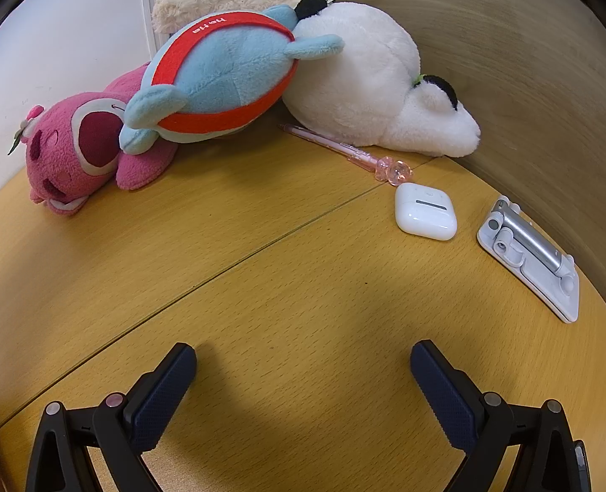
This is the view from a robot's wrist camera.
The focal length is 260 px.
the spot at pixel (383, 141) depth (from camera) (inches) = 8.7
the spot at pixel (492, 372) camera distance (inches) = 3.7
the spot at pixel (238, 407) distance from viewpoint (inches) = 3.5
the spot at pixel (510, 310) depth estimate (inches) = 4.7
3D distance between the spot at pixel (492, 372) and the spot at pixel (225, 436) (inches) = 5.2
